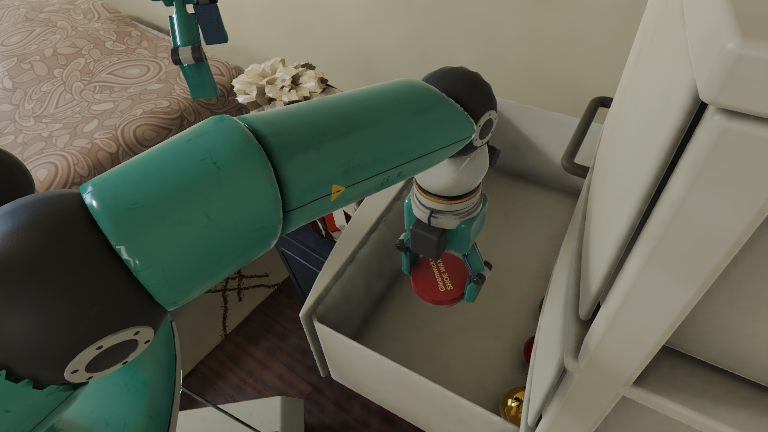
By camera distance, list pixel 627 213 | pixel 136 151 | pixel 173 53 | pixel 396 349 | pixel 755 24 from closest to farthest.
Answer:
pixel 755 24
pixel 627 213
pixel 173 53
pixel 396 349
pixel 136 151

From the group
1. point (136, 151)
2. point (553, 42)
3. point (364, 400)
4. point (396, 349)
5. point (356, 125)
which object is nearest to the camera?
point (356, 125)

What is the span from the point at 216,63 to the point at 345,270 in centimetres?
102.2

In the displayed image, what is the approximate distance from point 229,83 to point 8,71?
1.998ft

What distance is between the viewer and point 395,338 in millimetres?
687

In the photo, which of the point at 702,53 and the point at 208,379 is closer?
the point at 702,53

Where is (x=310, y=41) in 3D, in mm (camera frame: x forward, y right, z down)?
(1297, -200, -474)

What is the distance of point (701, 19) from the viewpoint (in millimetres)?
155

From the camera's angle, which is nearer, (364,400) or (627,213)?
(627,213)

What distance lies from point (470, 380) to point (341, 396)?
29.69 inches

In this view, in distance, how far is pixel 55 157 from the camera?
1.12 m

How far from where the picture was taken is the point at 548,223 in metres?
0.81

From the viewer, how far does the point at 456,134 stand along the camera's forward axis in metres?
0.34

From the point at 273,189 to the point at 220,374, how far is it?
1288 millimetres

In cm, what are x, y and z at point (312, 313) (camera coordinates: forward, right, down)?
(55.3, -8.3, 11.3)

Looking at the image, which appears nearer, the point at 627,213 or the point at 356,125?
the point at 627,213

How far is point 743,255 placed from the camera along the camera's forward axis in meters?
0.20

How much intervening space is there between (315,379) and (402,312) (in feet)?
2.41

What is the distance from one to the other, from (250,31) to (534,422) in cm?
137.0

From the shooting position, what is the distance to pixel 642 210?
21.1 centimetres

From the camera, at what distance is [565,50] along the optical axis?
2.863 feet

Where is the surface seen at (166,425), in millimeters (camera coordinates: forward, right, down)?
(552, -252, 242)

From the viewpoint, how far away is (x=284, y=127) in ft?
0.84
